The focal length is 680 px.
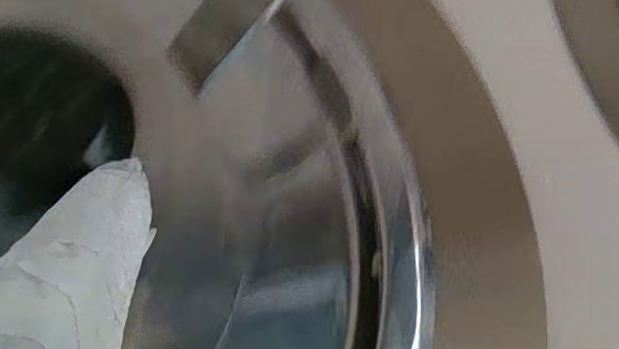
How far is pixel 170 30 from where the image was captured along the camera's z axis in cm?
19.8

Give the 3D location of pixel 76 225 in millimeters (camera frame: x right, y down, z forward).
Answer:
(-36, 8, 108)

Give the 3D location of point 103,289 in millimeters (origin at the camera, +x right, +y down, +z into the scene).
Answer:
(-31, 18, 104)

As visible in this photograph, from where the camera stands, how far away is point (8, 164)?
15.5cm

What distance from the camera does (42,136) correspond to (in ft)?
0.52

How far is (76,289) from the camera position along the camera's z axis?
9.7cm

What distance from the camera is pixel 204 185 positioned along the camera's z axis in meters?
0.18

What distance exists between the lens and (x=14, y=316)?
0.09m

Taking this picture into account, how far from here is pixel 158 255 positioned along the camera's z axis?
0.560ft

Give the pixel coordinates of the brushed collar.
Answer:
(473, 269)

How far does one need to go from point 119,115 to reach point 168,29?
40mm

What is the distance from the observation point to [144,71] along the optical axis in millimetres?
192

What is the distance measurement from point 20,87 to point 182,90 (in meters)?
0.04

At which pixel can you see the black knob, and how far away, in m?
[4, 103], 0.159 m
